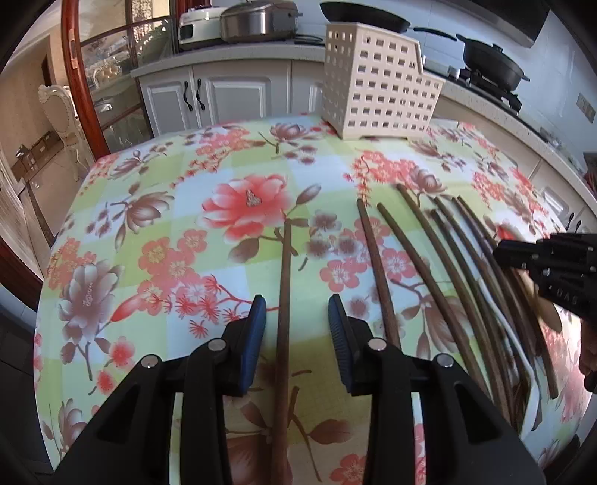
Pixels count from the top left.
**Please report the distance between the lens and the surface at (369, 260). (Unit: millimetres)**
154 mm.

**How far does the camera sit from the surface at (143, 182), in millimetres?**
202 mm.

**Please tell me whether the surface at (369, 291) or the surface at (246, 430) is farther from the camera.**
The surface at (369, 291).

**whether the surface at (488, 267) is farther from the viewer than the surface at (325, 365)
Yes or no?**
Yes.

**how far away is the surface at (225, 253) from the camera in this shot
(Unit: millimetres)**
153 mm.

